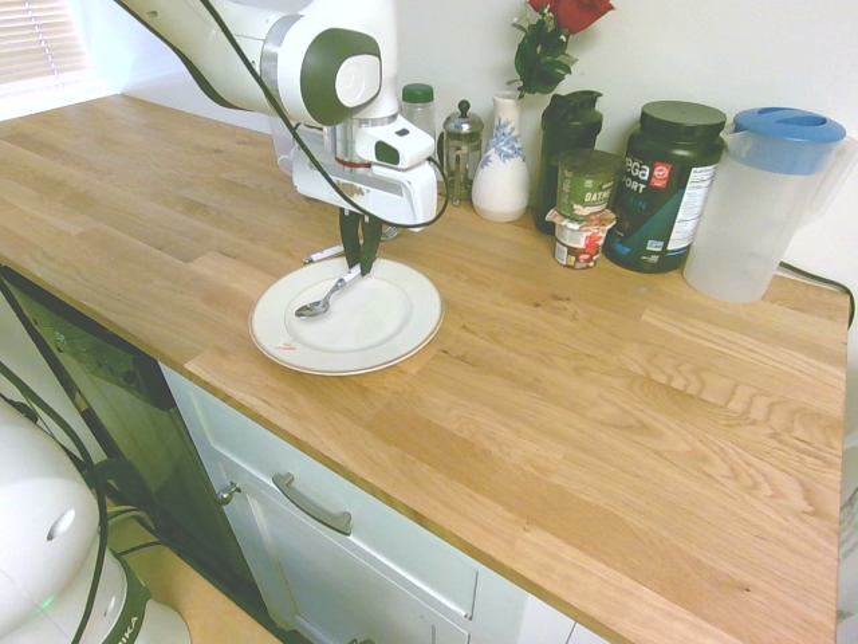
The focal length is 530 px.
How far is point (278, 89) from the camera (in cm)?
47.5
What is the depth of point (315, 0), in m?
0.481
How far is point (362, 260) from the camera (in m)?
0.705
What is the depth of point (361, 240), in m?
0.688
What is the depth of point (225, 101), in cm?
53.0
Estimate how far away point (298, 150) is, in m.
0.655
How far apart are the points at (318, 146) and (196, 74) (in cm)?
16.0
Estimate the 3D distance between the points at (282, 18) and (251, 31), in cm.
3.0
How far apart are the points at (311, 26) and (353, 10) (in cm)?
5.6
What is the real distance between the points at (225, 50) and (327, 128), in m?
0.131
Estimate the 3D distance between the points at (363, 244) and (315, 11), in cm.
28.2
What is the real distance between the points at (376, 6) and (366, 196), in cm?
20.2
